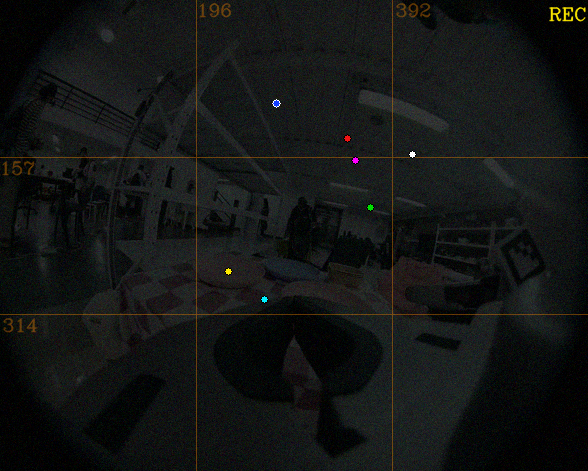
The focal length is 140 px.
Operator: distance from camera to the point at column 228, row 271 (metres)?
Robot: 0.47
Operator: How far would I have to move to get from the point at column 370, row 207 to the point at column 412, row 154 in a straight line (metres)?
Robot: 2.85
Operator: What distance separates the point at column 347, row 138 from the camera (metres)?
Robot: 2.34
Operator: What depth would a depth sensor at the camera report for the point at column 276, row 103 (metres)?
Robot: 1.78
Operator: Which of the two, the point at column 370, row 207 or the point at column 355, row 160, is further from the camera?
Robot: point at column 370, row 207
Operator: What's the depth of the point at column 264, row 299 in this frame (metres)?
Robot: 0.35
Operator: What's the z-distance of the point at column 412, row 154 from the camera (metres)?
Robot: 2.10
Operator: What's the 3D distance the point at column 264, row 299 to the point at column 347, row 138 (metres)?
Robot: 3.07
